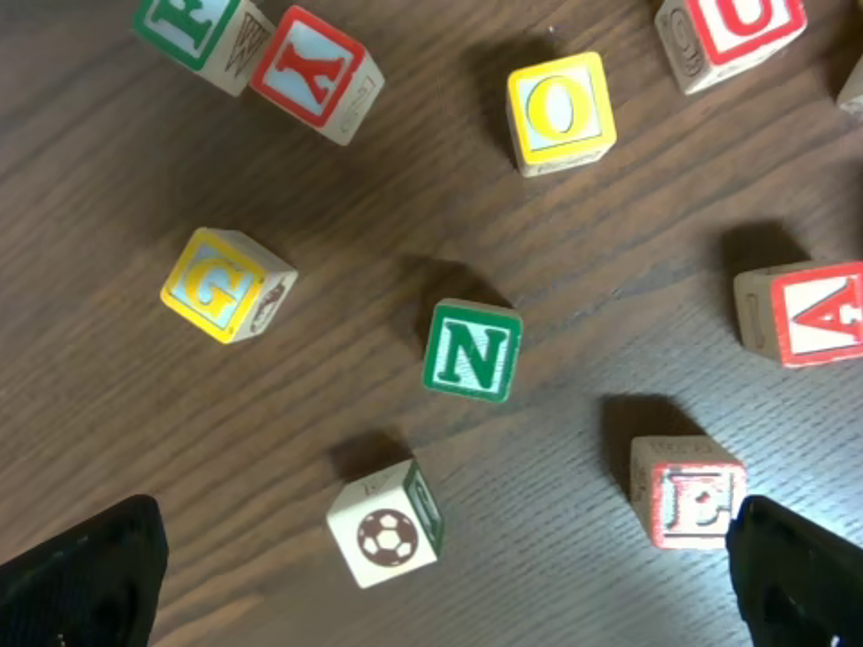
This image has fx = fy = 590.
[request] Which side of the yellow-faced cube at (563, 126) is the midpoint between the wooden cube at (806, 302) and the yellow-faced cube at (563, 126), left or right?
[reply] right
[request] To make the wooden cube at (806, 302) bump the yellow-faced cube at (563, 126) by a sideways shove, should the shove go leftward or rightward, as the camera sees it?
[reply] leftward
